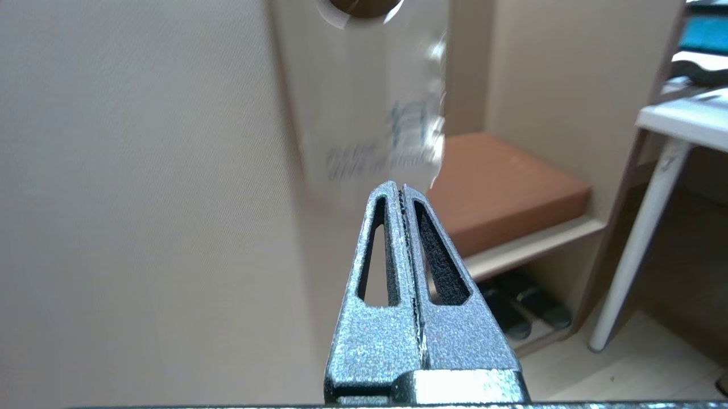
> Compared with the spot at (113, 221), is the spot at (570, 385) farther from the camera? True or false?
true
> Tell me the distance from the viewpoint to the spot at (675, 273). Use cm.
Around 125.7 centimeters.
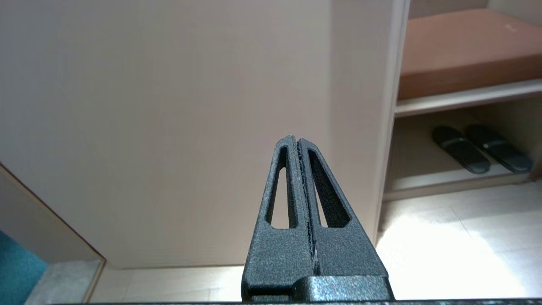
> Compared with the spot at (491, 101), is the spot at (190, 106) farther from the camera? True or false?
false
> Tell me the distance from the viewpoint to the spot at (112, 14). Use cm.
Around 43.1 centimeters.
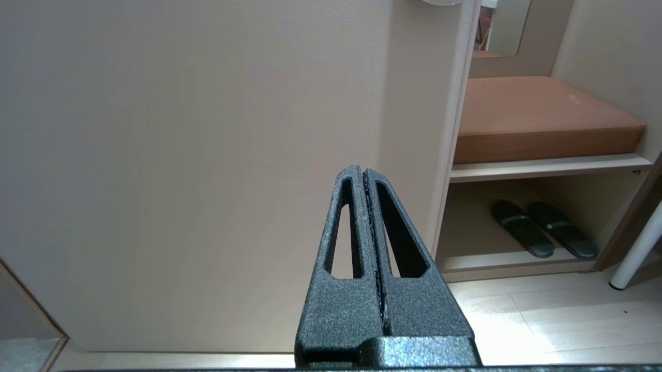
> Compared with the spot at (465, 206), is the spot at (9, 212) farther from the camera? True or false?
false
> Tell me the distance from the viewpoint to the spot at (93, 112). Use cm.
Around 51.4 centimeters.
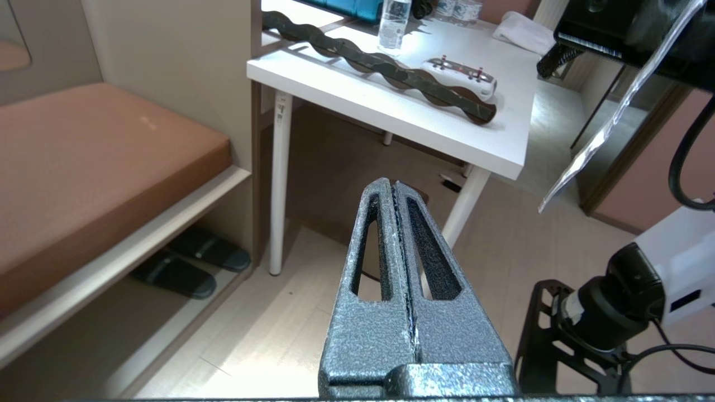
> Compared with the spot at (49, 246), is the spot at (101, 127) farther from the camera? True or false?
true
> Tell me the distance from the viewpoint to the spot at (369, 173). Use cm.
Around 171.5 centimeters.
